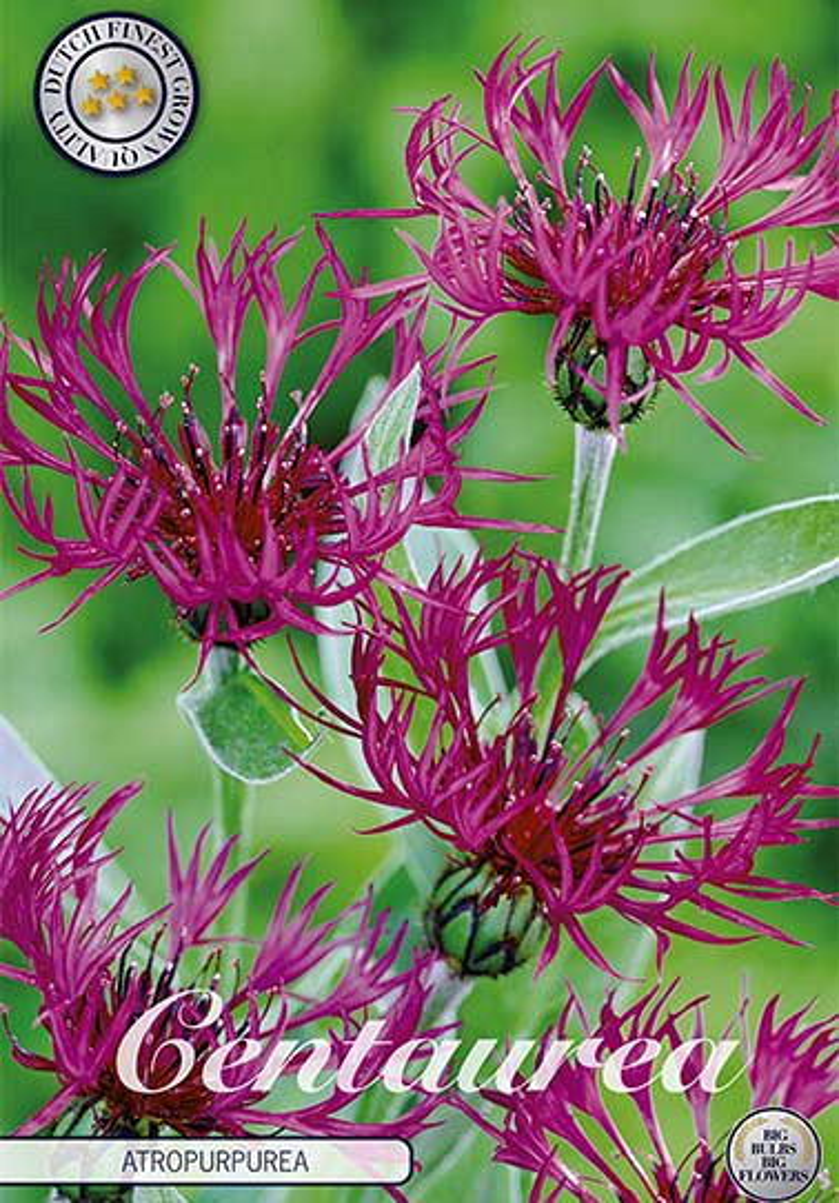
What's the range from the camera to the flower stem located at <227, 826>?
The depth is 37 centimetres.

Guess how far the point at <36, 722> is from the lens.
The point at <36, 722> sits about 37 centimetres away.

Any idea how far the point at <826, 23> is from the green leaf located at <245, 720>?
Straight line: 11 centimetres.

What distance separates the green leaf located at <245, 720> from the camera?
Depth: 35 centimetres.

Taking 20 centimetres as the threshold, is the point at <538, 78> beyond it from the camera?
Yes.

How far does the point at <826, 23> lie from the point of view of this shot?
Roughly 38 centimetres from the viewpoint.

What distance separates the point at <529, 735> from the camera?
Depth: 36 centimetres.

